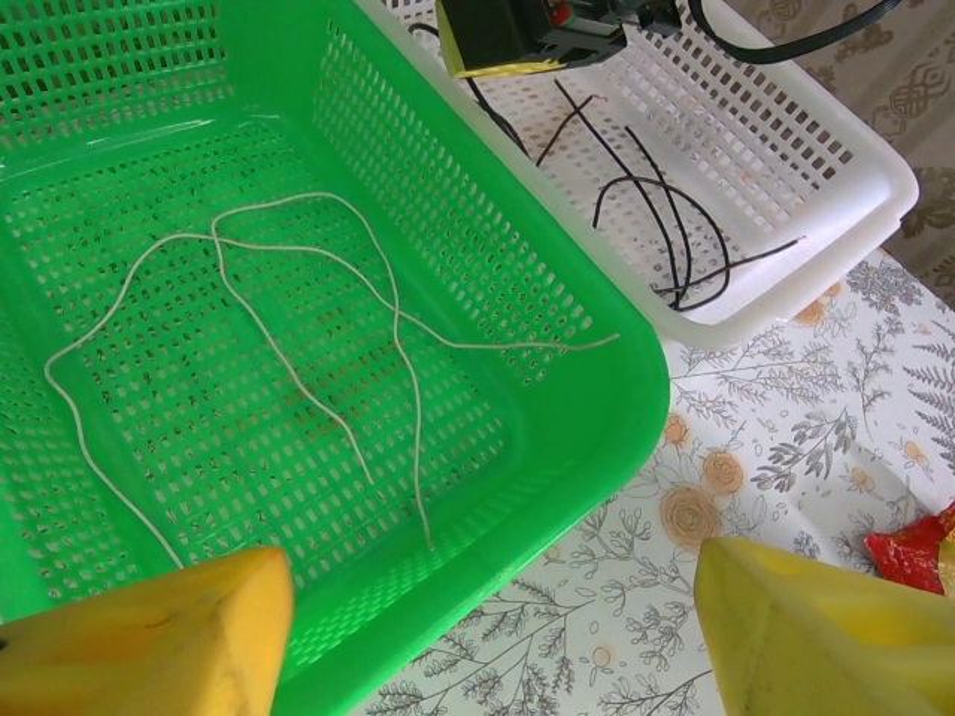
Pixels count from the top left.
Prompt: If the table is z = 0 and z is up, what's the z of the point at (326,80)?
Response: 4.8 centimetres

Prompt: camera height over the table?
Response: 30.1 centimetres

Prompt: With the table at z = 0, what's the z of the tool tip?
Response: 20.5 centimetres

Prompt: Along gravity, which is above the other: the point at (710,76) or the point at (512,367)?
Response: the point at (710,76)

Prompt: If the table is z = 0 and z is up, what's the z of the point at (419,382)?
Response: 0.0 centimetres

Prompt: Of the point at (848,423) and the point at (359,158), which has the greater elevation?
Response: the point at (359,158)

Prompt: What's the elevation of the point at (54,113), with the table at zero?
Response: 2.4 centimetres

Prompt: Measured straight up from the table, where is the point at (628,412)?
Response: 8.8 centimetres

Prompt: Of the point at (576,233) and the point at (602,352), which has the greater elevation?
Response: the point at (576,233)

